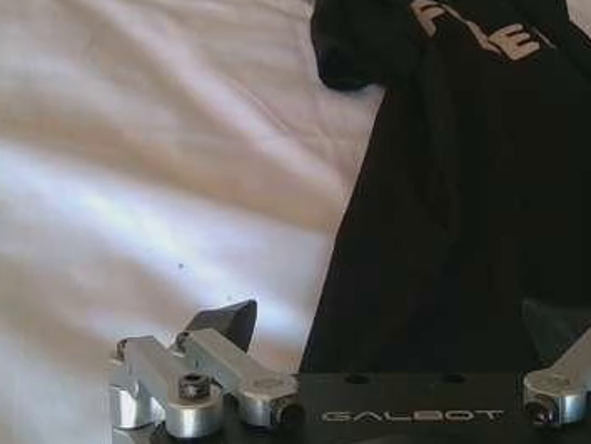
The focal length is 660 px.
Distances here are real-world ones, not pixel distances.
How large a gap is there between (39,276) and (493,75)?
397 mm

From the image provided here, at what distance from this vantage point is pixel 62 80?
39.5 cm

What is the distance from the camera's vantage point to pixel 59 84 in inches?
15.43

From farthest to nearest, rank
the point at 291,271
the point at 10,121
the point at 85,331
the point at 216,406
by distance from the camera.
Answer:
the point at 10,121
the point at 291,271
the point at 85,331
the point at 216,406

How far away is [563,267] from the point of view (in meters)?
0.361

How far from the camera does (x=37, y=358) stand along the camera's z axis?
26.6cm

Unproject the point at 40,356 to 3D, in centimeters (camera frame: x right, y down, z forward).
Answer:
(-9.7, 5.1, 26.7)

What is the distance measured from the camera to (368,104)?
44.9cm

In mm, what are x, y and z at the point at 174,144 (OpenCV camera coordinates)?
(-68, -44, 378)

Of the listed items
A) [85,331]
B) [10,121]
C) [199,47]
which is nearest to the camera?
[85,331]

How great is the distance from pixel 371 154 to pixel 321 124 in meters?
0.047

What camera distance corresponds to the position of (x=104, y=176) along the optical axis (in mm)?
342

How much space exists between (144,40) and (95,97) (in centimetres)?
7.8

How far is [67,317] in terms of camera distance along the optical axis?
28.3cm

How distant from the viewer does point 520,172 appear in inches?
16.49

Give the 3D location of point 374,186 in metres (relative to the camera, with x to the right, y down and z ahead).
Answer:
(0.044, -0.020, 0.364)

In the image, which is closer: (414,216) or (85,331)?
(85,331)

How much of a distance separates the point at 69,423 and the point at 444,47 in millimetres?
415

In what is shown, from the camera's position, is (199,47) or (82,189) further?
(199,47)

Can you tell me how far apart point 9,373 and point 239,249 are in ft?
0.369

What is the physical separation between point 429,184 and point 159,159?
0.152 m

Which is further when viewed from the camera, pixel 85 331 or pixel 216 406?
pixel 85 331

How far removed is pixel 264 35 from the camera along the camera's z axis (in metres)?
0.487
